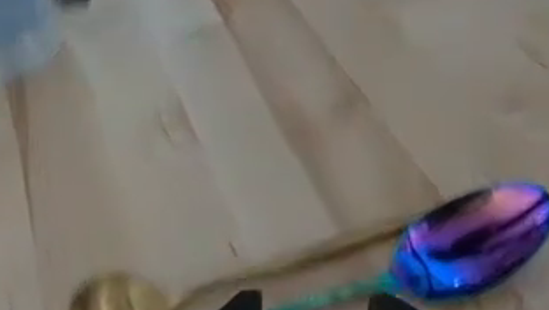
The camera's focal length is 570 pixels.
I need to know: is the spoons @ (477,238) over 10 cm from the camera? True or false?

True.

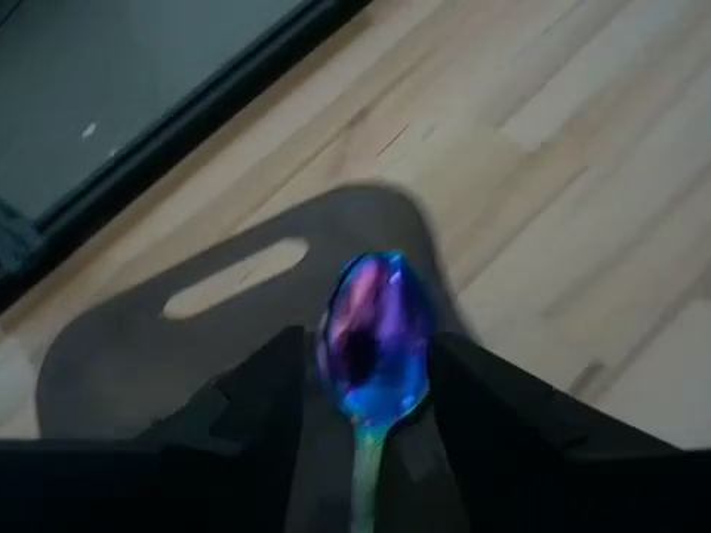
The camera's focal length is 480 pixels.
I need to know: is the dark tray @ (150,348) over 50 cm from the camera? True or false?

False.

